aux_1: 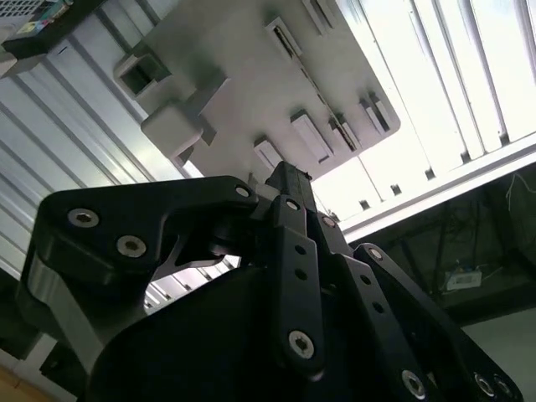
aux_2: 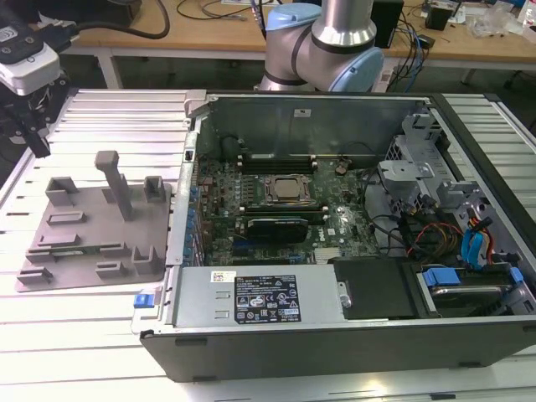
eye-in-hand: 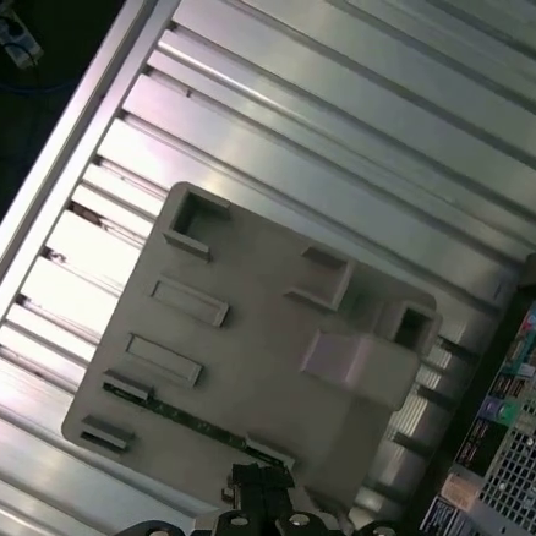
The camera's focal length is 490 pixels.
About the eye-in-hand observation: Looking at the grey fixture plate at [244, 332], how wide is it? 217 millimeters.
